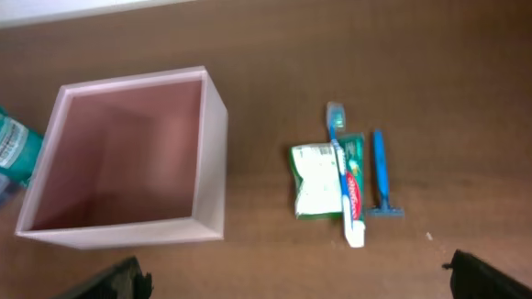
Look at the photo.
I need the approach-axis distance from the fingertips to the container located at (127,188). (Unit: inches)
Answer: 11.3 in
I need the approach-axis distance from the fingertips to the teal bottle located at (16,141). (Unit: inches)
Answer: 10.9 in
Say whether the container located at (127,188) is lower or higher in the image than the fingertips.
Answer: Higher
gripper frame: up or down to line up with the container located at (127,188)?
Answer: Down
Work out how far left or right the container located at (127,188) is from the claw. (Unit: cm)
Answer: Left: 22.1 cm
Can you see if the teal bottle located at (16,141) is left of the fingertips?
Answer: Yes
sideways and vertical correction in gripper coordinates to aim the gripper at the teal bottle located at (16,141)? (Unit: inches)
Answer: Left: 13.4 in and down: 2.3 in
